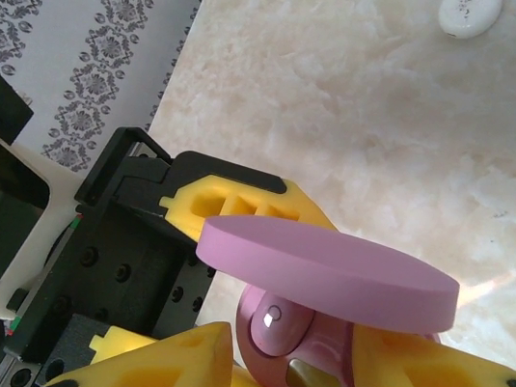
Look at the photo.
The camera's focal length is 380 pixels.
1. Suppose the picture were reflected as in a mirror. Where would the gripper sit relative to the white round disc, right or left?
Right
2. As the wrist camera sees it, which direction, left or right, brings the gripper toward contact with the white round disc?
Right
